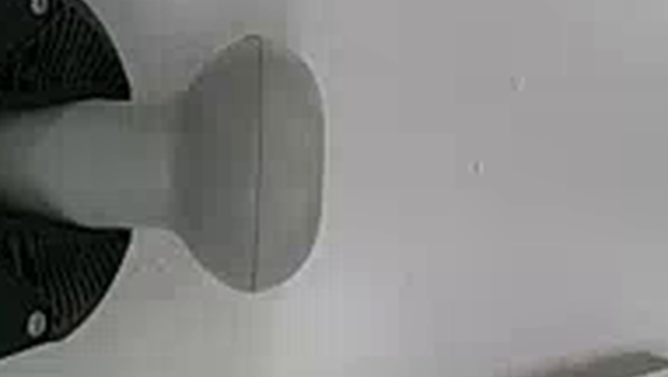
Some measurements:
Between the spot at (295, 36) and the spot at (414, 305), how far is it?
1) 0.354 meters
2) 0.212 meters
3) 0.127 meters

3

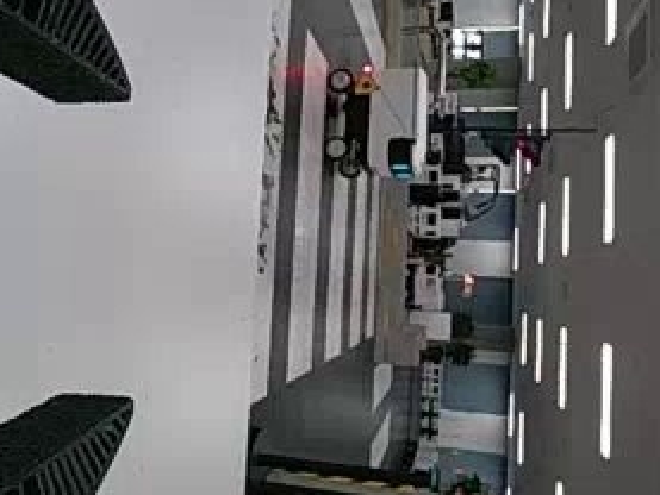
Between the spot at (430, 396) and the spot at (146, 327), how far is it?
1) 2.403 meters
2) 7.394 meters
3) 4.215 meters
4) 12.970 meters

4

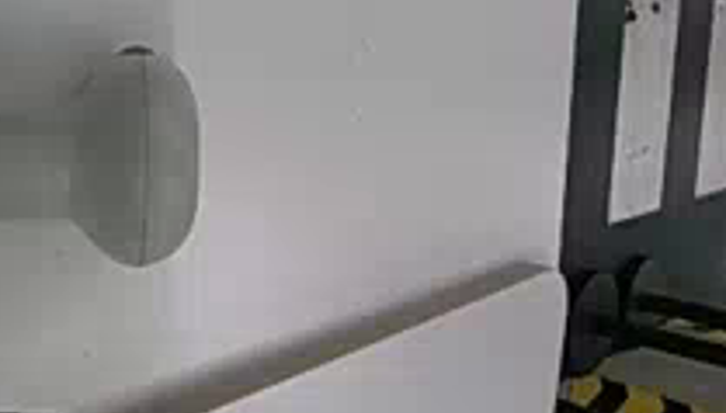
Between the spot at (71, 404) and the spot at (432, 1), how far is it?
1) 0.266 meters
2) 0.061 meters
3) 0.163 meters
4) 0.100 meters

1

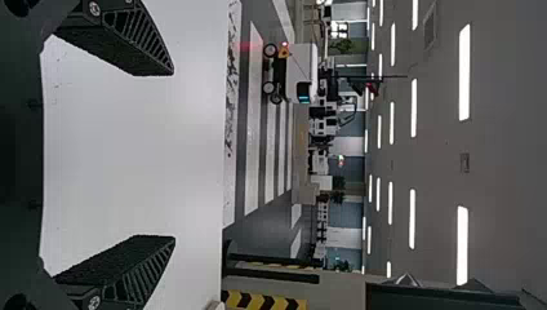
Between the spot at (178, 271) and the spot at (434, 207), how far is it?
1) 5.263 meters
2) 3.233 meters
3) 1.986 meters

1

